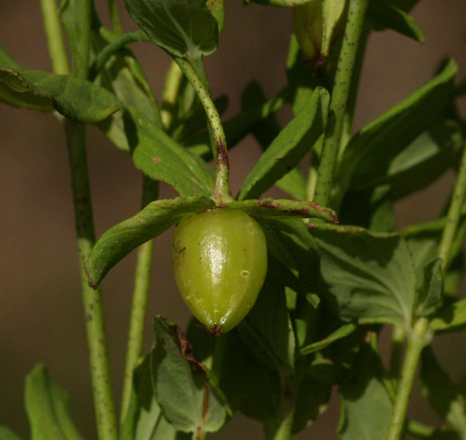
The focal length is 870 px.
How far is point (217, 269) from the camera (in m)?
0.096
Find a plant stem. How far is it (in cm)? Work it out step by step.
Position in the image: (138, 302)
Opposite edges: (121, 423), (151, 179)
Apparent size = √((151 - 121)² + (423 - 179)²) = 246 px
Actual size ≈ 3.4 cm
Depth = focal length · actual size / apparent size = 870 · 3.4 / 246 = 12.0 cm
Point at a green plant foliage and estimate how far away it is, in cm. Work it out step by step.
Position in the image: (393, 132)
Opposite edges: (338, 185), (456, 70)
Apparent size = √((456 - 338)² + (185 - 70)²) = 165 px
Actual size ≈ 2.3 cm
Depth = focal length · actual size / apparent size = 870 · 2.3 / 165 = 12.1 cm
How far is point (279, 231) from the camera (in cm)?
10.2
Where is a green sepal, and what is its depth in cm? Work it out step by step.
Position in the image: (139, 232)
Opposite edges: (84, 268), (202, 195)
Apparent size = √((202 - 84)² + (268 - 195)²) = 139 px
Actual size ≈ 1.5 cm
Depth = focal length · actual size / apparent size = 870 · 1.5 / 139 = 9.4 cm
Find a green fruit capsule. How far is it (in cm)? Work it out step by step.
Position in the image: (219, 265)
Opposite edges: (219, 210), (219, 333)
Apparent size = 333 - 210 = 123 px
Actual size ≈ 1.4 cm
Depth = focal length · actual size / apparent size = 870 · 1.4 / 123 = 9.9 cm
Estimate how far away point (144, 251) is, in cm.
12.3
